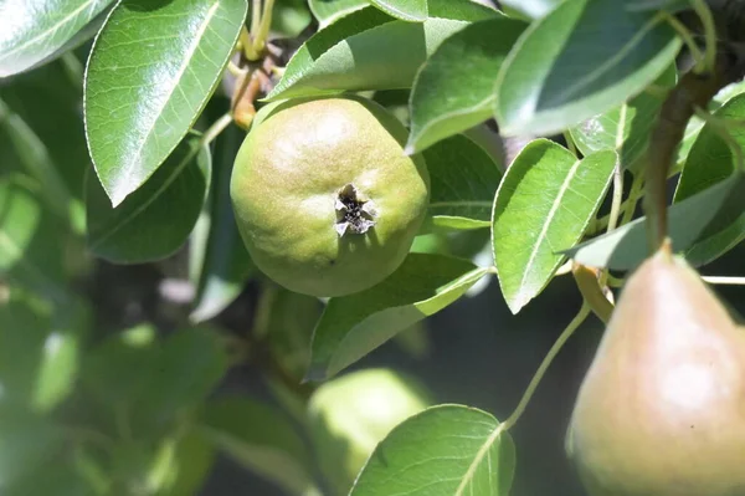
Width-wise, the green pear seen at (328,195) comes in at 5.7 centimeters.
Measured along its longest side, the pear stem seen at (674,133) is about 5.4 centimeters.
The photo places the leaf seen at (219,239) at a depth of 55.6 centimeters.
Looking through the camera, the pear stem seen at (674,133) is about 37.2 centimeters away.
